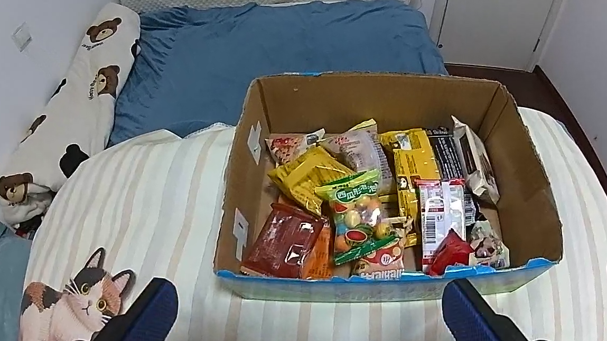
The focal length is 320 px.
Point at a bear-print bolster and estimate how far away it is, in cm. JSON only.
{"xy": [77, 101], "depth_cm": 92.9}
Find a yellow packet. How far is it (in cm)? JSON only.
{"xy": [305, 177], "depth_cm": 35.6}
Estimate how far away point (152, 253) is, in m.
0.37
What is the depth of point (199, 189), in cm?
41.7
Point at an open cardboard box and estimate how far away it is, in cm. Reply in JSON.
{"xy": [530, 154], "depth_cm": 31.1}
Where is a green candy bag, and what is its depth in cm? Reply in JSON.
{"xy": [355, 215], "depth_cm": 32.5}
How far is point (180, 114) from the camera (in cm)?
101.8
